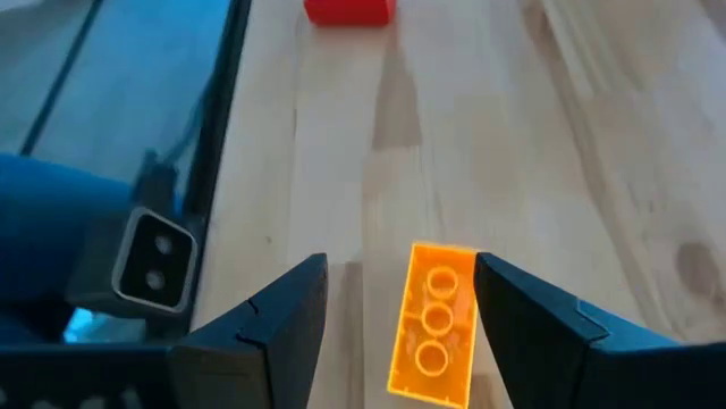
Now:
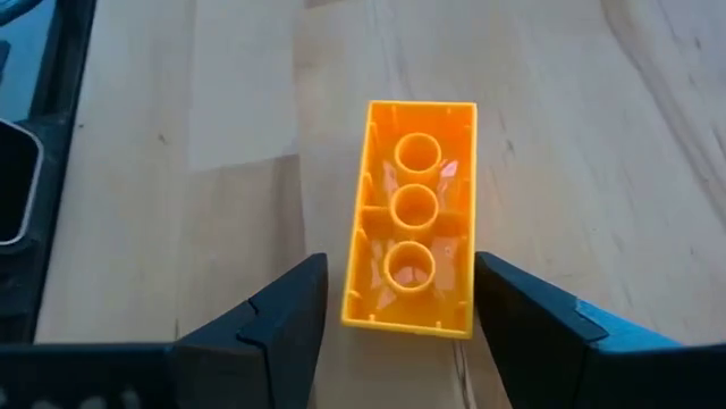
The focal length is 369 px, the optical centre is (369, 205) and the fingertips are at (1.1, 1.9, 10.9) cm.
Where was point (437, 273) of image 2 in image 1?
[448, 365]
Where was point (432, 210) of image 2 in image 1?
[448, 322]
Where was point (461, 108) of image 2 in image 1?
[470, 254]
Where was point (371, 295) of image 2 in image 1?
[406, 374]
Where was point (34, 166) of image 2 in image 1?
[189, 256]
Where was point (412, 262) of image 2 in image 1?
[433, 355]
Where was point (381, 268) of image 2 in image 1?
[414, 357]
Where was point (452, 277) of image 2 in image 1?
[457, 369]
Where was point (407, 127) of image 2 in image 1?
[436, 262]
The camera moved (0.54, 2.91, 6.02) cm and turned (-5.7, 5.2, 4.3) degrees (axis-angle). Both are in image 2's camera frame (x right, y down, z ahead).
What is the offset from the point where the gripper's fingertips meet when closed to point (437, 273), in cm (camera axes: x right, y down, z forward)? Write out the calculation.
Same point in image 1: (448, 365)
Lens distortion: small
Without the rotation = (448, 365) rotated by (5.7, -5.2, -4.3) degrees = (421, 316)
Shift in y = 316 - 273 = 43 px
Pixels from centre = 316 - 205 = 111 px
Depth = (focal length × move down - pixels from centre × move ahead) / shift = (369 × 2.91 - 111 × 6.02) / 43 = (1073.79 - 668.22) / 43 = 405.57 / 43 = 9.4 cm
Right of the camera = (x - centre x) × depth / focal length = (437 - 369) × 9.4 / 369 = 1.7 cm
Down from the camera = (y - centre y) × depth / focal length = (273 - 205) × 9.4 / 369 = 1.7 cm
Offset = (right, down, depth) - fingertips = (1.7, 1.7, 9.4) - (1.1, 1.9, 10.9) = (0.6, -0.2, -1.5) cm
Would closing now pinch that exact spot? yes
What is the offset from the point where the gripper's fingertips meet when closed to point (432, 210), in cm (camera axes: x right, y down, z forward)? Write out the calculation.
Same point in image 1: (448, 322)
Lens distortion: small
Without the rotation = (448, 322) rotated by (5.7, -5.2, -4.3) degrees = (419, 277)
Shift in y = 277 - 210 = 67 px
Pixels from centre = 277 - 205 = 72 px
Depth = (focal length × move down - pixels from centre × move ahead) / shift = (369 × 2.91 - 72 × 6.02) / 67 = (1073.79 - 433.44) / 67 = 640.35 / 67 = 9.6 cm
Right of the camera = (x - centre x) × depth / focal length = (432 - 369) × 9.6 / 369 = 1.6 cm
Down from the camera = (y - centre y) × depth / focal length = (210 - 205) × 9.6 / 369 = 0.1 cm
Offset = (right, down, depth) - fingertips = (1.6, 0.1, 9.6) - (1.1, 1.9, 10.9) = (0.5, -1.8, -1.3) cm
Would closing now pinch that exact spot? no
